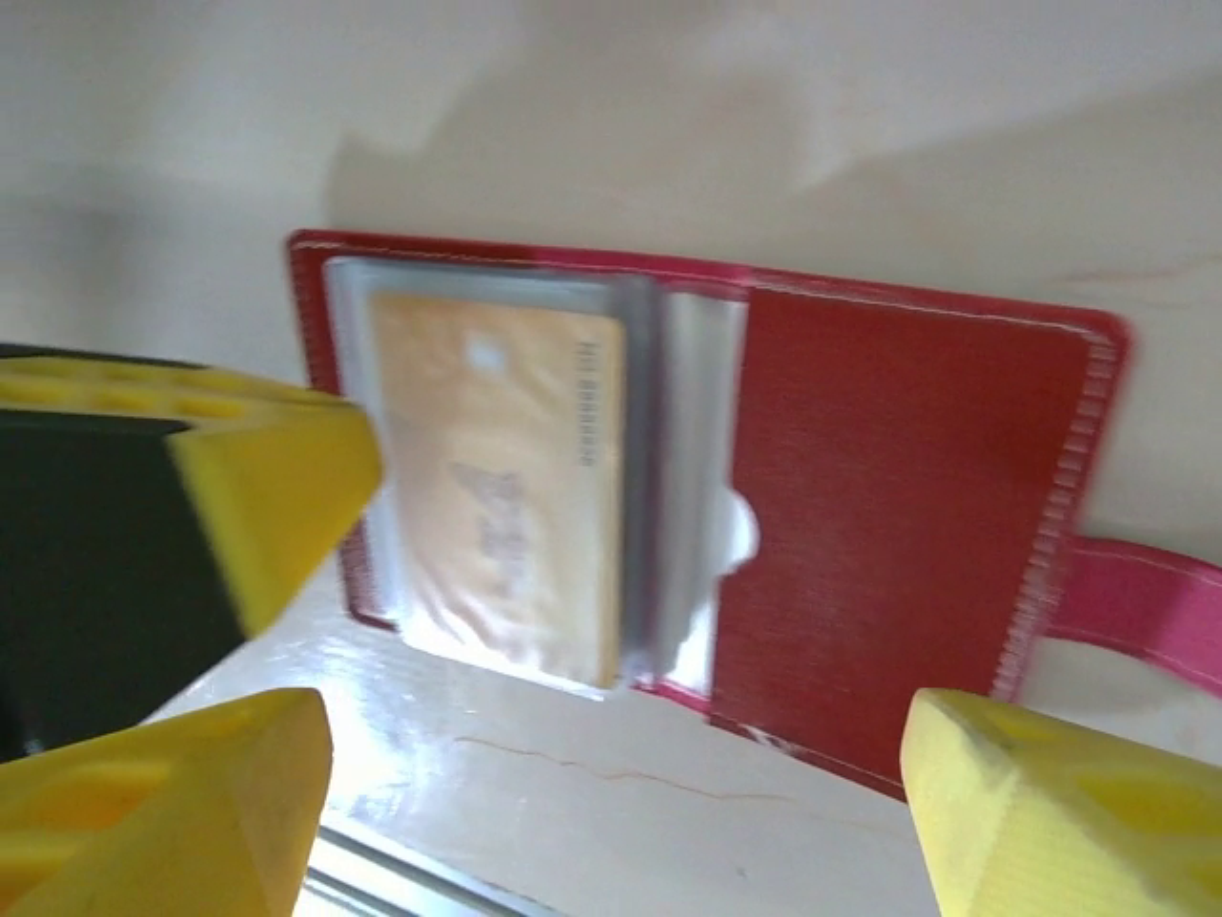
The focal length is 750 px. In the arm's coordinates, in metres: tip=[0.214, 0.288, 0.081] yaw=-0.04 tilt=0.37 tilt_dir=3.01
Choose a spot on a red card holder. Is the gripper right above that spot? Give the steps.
Red card holder: at (919, 434)
Going straight down, the gripper lands at: (732, 504)
Error right in the picture ≈ 0.031 m
Error up in the picture ≈ 0.020 m
Picture right, in the arm's axes = (cos(yaw), sin(yaw)) = (cos(-0.04), sin(-0.04)) = (0.999, -0.040)
Picture up, in the arm's axes = (-sin(yaw), cos(yaw)) = (0.040, 0.999)
Move = error right × picture right + error up × picture up = 0.031 × (0.999, -0.040) + 0.020 × (0.040, 0.999) = (0.032, 0.019) m
New position = tip + move = (0.214, 0.288) + (0.032, 0.019) = (0.246, 0.307) m
Distance to move = √(0.032² + 0.019²) = 0.037 m
Lined up (within 0.02 m)? 0.037 ≥ 0.02, so no
